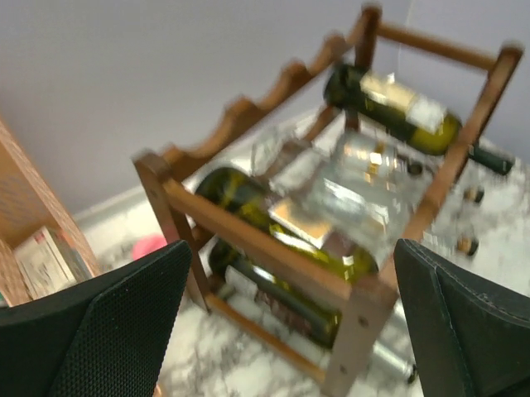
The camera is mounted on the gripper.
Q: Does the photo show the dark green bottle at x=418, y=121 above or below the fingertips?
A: above
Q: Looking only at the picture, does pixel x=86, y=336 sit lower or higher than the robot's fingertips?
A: lower
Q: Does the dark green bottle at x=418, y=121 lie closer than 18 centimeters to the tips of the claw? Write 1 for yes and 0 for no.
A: 0
